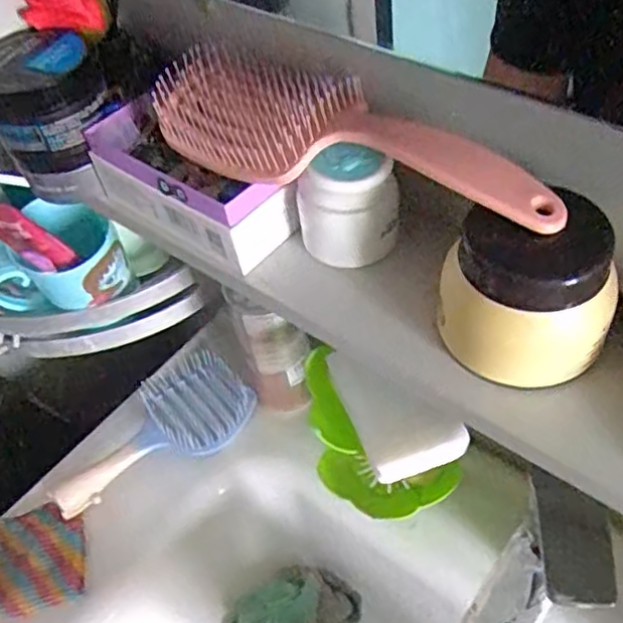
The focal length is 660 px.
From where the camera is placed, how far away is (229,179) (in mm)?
361

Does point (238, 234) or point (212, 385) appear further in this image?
point (212, 385)

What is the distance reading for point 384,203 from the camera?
354 mm

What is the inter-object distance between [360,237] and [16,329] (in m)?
0.37

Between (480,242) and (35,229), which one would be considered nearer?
(480,242)

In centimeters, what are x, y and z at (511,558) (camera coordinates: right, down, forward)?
(12.4, 15.3, 40.5)

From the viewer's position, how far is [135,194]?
0.41m

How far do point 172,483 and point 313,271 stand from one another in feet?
0.95

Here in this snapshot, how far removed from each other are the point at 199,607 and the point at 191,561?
0.04m

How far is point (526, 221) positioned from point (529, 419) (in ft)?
0.29

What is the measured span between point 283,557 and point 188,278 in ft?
0.87

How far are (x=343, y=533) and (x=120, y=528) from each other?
7.60 inches

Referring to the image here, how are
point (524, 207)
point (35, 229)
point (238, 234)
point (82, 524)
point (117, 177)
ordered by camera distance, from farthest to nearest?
1. point (82, 524)
2. point (35, 229)
3. point (117, 177)
4. point (238, 234)
5. point (524, 207)

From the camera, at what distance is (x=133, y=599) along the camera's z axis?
1.816ft

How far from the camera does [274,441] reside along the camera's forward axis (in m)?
0.60

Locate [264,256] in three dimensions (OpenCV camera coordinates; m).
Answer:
(-0.027, -0.032, 0.387)

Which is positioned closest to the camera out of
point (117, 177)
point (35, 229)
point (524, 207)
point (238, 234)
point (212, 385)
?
point (524, 207)

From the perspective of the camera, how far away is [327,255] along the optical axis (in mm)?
371

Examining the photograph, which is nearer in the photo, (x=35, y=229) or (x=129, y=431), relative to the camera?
(x=35, y=229)

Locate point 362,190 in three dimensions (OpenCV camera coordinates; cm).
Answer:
(2.6, -6.2, 33.7)

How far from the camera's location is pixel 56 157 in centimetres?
41.4

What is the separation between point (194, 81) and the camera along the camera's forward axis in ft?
1.26

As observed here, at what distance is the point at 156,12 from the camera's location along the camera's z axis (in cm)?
43.3
